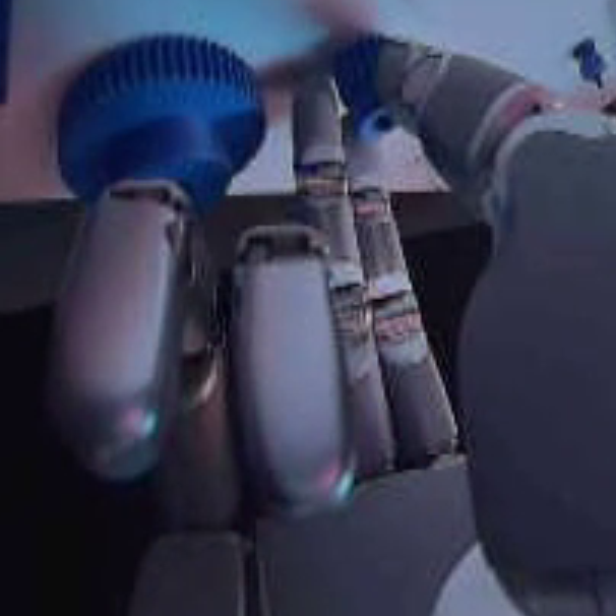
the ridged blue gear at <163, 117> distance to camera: 106 millimetres
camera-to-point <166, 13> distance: 89 millimetres
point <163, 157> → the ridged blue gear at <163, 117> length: 8 millimetres
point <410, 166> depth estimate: 222 millimetres
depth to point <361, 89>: 118 millimetres
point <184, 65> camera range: 99 millimetres
